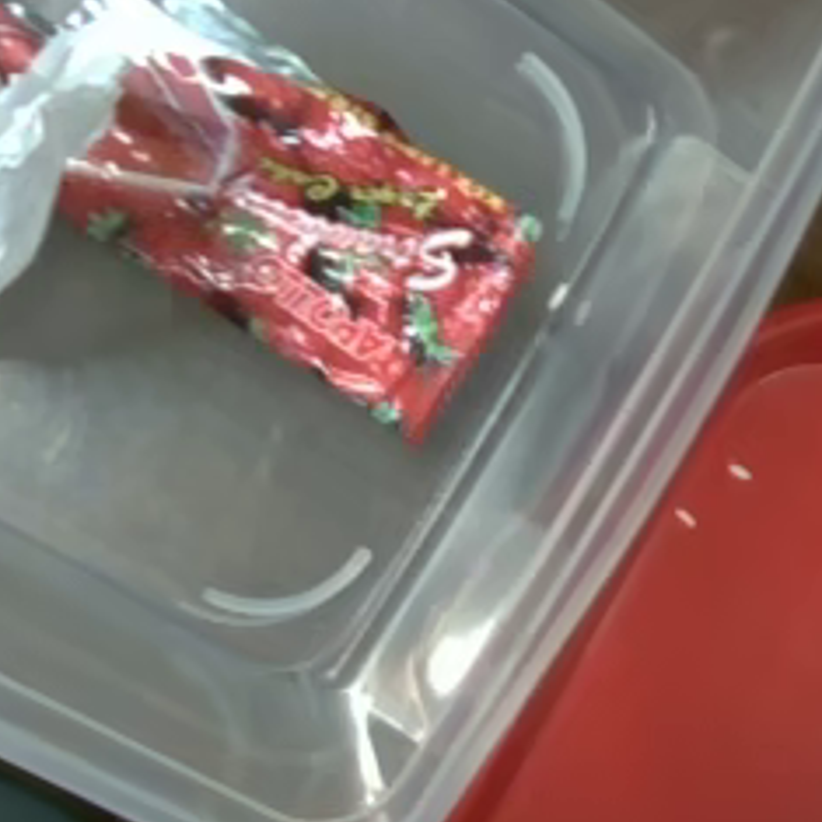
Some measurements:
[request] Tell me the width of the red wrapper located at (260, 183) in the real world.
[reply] 52mm
